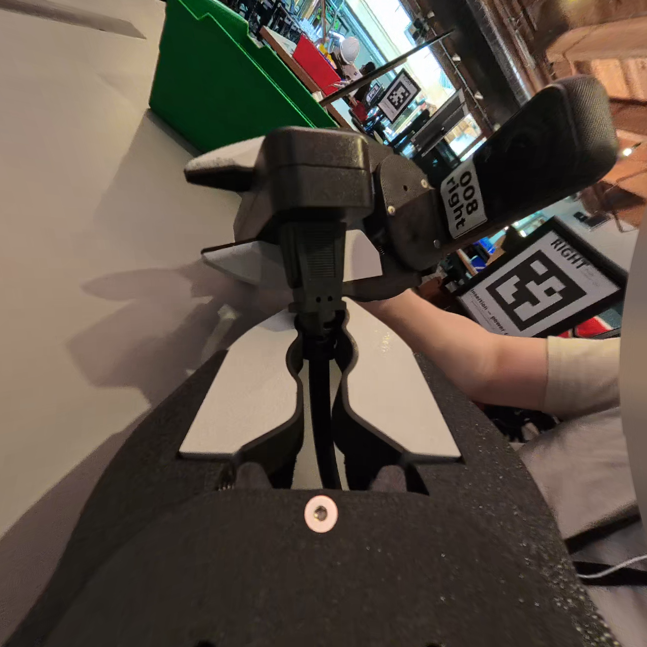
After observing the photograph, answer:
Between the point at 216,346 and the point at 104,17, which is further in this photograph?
the point at 104,17

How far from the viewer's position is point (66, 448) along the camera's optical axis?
4.16 inches

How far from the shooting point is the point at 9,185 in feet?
0.474

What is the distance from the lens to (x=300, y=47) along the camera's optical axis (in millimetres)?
1423

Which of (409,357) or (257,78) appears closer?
(409,357)

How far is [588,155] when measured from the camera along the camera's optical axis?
103mm

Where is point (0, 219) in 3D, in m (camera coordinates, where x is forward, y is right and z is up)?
(0.133, -0.158, 0.051)

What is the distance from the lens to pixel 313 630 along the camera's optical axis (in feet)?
0.123

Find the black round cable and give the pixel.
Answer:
[322,420]

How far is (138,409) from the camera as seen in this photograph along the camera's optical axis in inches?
5.08

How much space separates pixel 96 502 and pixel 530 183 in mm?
185

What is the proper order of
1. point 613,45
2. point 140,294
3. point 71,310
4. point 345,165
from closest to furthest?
point 345,165
point 71,310
point 140,294
point 613,45

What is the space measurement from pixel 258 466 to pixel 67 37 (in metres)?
0.416

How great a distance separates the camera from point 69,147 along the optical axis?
0.607 ft

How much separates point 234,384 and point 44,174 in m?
0.193

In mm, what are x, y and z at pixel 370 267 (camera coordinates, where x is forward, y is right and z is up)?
(152, 26, 31)

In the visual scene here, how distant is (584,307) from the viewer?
0.610 m

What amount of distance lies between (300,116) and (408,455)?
306 millimetres
